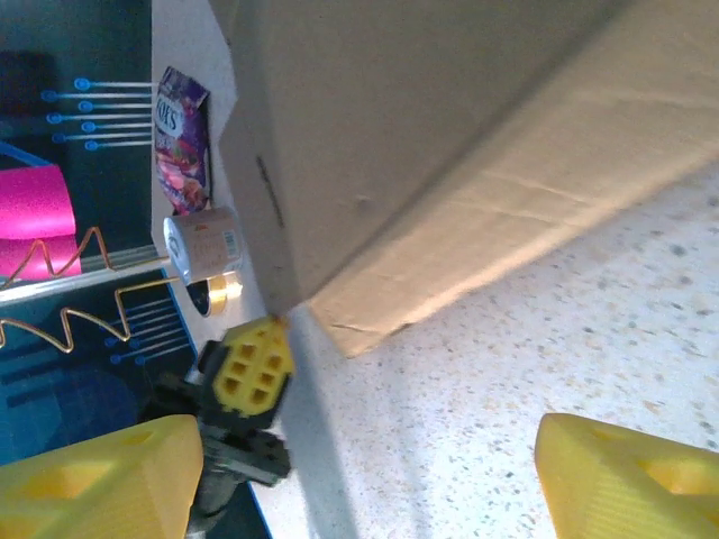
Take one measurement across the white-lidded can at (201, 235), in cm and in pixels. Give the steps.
Actual span ≈ 6.8 cm
Endpoints: (196, 213), (211, 276)
Span in the image = √((211 − 196)² + (276 − 213)²) = 65 px
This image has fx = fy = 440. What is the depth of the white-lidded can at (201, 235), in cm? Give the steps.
Distance = focal length × actual span ÷ span in the image = 440 × 6.8 ÷ 65 = 46.0 cm
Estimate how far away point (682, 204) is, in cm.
13.9
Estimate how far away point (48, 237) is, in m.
0.52
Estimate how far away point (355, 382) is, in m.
0.35
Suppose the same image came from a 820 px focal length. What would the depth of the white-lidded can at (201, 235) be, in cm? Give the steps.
Distance = focal length × actual span ÷ span in the image = 820 × 6.8 ÷ 65 = 85.8 cm
